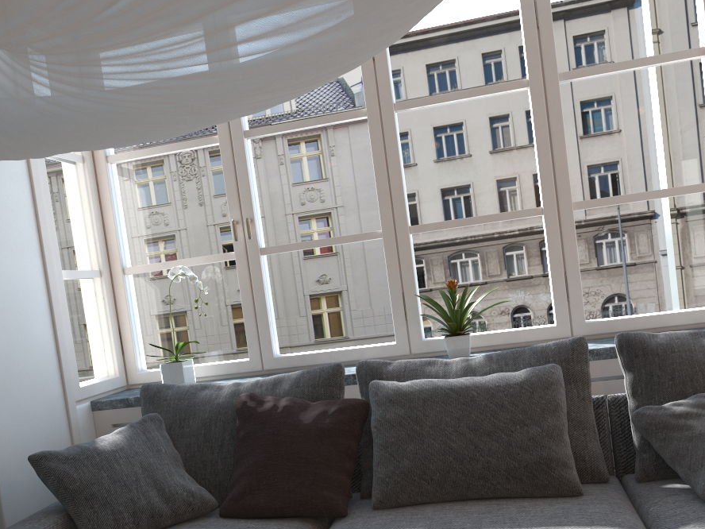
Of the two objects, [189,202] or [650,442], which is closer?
[650,442]

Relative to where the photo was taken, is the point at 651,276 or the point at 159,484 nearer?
the point at 159,484

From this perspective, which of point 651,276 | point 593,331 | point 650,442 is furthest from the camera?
point 651,276

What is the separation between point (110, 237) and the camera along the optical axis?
11.0 ft

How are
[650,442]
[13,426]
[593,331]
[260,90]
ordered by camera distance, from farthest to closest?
[593,331] → [13,426] → [650,442] → [260,90]

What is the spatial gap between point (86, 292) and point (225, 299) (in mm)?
26264

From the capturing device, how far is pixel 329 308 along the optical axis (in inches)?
2387

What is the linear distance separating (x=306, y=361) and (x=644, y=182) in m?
53.8

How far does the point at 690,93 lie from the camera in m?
48.3

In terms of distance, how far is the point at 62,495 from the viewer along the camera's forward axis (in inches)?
86.2

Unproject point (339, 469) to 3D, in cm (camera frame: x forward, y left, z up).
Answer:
(226, 4, -67)

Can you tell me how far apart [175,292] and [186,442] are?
62.8 m

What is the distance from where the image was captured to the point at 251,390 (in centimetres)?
259

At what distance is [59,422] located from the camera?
280cm

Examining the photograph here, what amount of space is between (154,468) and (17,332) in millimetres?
796

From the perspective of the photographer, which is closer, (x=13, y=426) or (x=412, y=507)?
(x=412, y=507)

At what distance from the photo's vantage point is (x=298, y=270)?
61471mm

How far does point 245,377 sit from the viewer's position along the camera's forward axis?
3.17 meters

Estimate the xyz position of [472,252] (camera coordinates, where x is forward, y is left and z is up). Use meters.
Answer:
(57.88, -9.86, 0.98)

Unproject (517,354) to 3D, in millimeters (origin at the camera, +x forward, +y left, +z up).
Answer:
(2444, -578, -316)

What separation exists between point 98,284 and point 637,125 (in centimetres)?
4362

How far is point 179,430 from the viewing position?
2551 mm

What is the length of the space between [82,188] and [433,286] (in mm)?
41299
